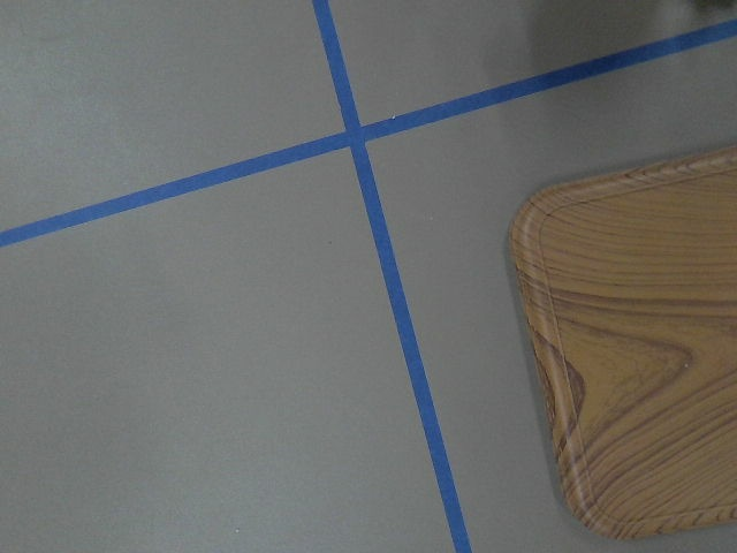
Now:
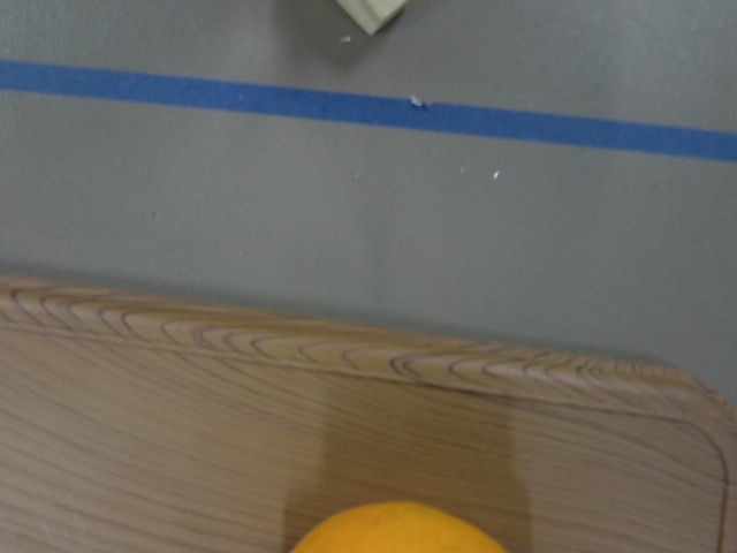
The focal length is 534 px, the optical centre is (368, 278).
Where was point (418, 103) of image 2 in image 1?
out of view
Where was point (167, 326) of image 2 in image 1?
[706, 162]
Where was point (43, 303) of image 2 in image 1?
[640, 174]
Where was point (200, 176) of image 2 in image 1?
[676, 90]
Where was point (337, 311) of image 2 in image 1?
out of view
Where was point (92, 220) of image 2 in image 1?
[629, 133]
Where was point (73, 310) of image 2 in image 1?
[656, 172]
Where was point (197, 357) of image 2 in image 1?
[728, 171]
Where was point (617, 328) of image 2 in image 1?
out of view
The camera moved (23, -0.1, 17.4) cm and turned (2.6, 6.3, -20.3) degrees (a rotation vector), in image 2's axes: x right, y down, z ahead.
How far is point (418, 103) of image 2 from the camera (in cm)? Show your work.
In image 1: out of view, so can't triangulate
Depth ≈ 17.5 cm
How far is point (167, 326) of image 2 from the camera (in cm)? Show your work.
In image 1: (706, 162)
Lens distortion: small
Without the rotation = (706, 162) rotated by (-2.6, -6.3, 20.3) degrees = (642, 299)
Parallax in x = 642 − 167 = 475 px
Pixels from centre = 642 − 368 = 274 px
Depth = (focal length × move right − pixels from centre × move ahead) ÷ parallax = (534 × 23 − 274 × 17.4) ÷ 475 = (12282 − 4767.6) ÷ 475 = 7514.4 ÷ 475 = 15.8 cm
